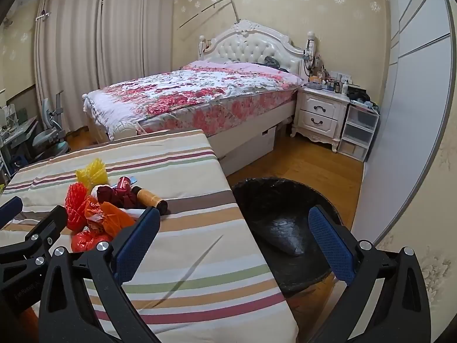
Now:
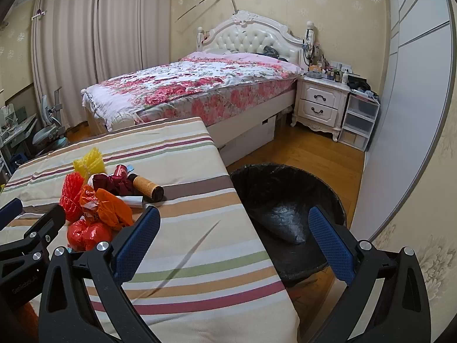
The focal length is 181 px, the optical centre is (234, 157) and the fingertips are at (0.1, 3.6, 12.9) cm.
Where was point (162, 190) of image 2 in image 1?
[166, 204]
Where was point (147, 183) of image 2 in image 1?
[151, 196]
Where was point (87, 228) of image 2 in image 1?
[92, 240]
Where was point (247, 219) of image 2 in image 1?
[249, 233]
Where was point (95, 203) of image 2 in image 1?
[100, 216]
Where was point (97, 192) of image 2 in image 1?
[102, 205]
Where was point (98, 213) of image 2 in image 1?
[103, 226]
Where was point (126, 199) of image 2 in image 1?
[130, 212]
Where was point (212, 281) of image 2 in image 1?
[216, 293]
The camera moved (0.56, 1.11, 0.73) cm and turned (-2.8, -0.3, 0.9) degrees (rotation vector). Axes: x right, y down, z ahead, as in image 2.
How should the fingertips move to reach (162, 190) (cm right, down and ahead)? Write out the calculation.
Same point in image 1: (166, 204)
Lens distortion: small
With the camera's turn undone = (166, 204) rotated by (2.8, 0.3, -0.9) degrees = (169, 196)
Disparity in x = 169 - 162 = 7 px, too small to triangulate
Depth ≈ 24.6 cm
Right of the camera ≈ -10.5 cm
Down from the camera ≈ 4.9 cm
From the fingertips = (right, down, depth) - fingertips = (-10.5, 4.9, 24.6) - (0.1, 3.6, 12.9) = (-10.6, 1.3, 11.7) cm
Is that point where the fingertips would close? no
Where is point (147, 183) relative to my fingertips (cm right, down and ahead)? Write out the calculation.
Same point in image 1: (151, 196)
Lens distortion: small
With the camera's turn undone = (151, 196) rotated by (2.8, 0.3, -0.9) degrees = (153, 188)
Disparity in x = 153 - 147 = 6 px, too small to triangulate
Depth ≈ 24.1 cm
Right of the camera ≈ -12.8 cm
Down from the camera ≈ 3.8 cm
From the fingertips = (right, down, depth) - fingertips = (-12.8, 3.8, 24.1) - (0.1, 3.6, 12.9) = (-12.9, 0.2, 11.2) cm
Is that point where the fingertips would close? no
